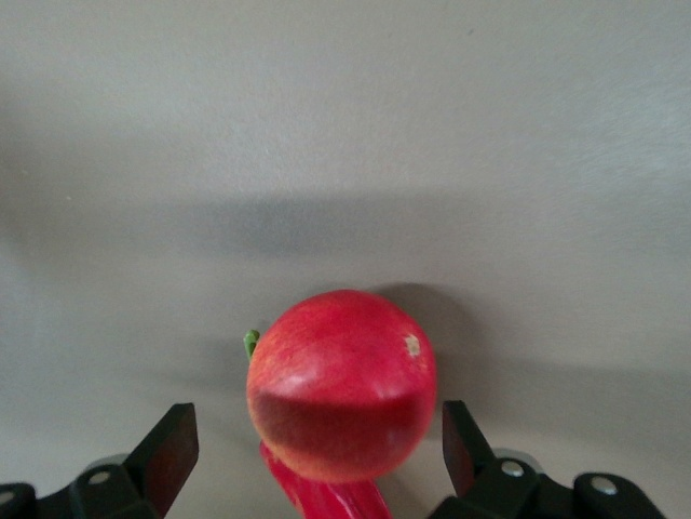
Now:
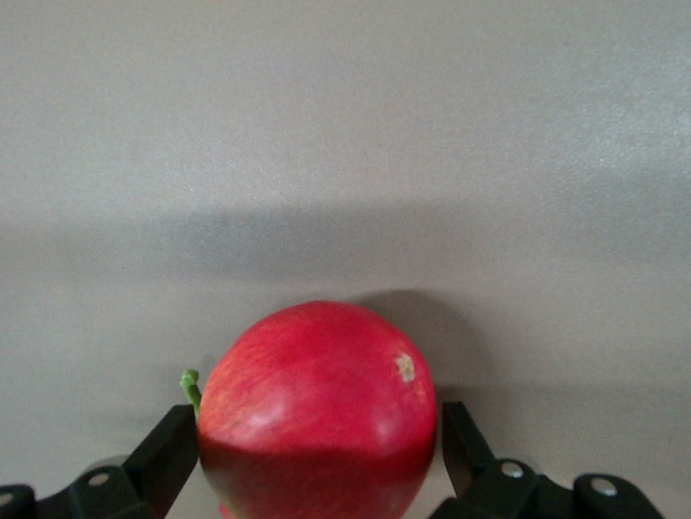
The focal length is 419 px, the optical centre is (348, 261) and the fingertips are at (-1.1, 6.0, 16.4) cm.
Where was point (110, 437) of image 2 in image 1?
[161, 395]
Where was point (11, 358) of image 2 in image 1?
[79, 324]
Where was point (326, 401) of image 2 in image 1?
[349, 366]
